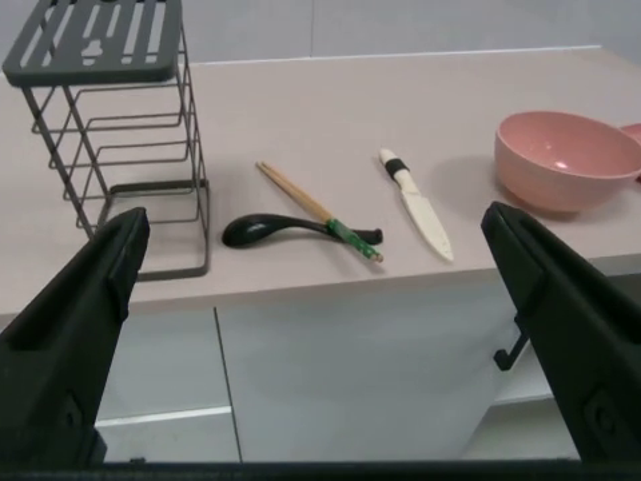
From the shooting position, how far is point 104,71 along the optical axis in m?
0.280

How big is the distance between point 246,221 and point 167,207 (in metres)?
0.108

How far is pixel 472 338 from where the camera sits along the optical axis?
541 millimetres

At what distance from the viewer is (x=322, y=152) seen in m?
0.596

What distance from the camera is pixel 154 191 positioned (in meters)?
0.510

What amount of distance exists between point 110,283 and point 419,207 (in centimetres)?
42.9

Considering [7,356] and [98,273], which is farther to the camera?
[98,273]

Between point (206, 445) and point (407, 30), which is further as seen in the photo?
point (407, 30)

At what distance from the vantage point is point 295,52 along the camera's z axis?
0.862m

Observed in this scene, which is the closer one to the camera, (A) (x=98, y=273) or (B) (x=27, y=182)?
(A) (x=98, y=273)

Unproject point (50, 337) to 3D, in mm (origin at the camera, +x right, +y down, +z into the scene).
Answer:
(-53, 19, 82)

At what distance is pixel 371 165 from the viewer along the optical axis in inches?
22.70

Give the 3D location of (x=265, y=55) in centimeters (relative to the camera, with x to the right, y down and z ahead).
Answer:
(-11.0, -36.0, 85.4)

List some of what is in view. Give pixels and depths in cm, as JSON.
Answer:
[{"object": "rack", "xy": [116, 134], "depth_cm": 61.8}]

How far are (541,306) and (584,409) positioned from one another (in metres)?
0.024

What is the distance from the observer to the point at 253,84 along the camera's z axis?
76.8cm

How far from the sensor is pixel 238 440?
0.625 meters

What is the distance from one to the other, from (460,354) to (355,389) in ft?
0.461
